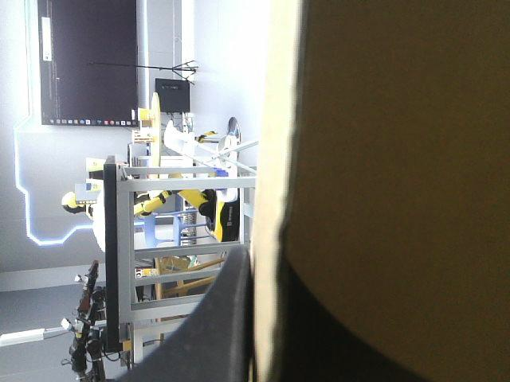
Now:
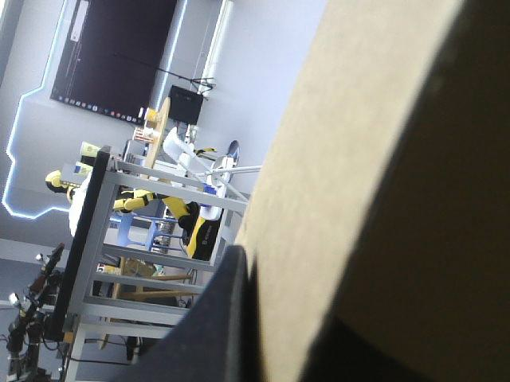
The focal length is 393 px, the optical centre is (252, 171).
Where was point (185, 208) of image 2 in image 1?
[202, 196]
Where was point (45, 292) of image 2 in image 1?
[94, 309]
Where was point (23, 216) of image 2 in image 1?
[51, 243]
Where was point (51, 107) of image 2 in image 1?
[45, 132]
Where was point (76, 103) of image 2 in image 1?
[68, 121]
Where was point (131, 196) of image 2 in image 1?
[148, 198]
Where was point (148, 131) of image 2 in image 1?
[145, 131]
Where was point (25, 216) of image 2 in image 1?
[52, 242]
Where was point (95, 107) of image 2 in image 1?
[87, 121]
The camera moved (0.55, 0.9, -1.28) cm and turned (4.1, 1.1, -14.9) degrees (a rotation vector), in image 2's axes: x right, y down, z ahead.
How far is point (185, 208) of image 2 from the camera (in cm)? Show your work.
Match in image 1: (202, 196)
Lens distortion: small
Without the rotation = (202, 196) rotated by (-4.1, -1.1, 14.9) degrees = (186, 209)
Disparity in x = 186 - 185 = 1 px, too small to triangulate
Depth by eye ≈ 363.5 cm
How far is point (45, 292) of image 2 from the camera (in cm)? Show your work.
Match in image 1: (94, 309)
Lens distortion: small
Without the rotation = (94, 309) rotated by (-4.1, -1.1, 14.9) degrees = (46, 294)
Disparity in y = 294 - 292 = 2 px, too small to triangulate
Depth by eye ≈ 180.4 cm
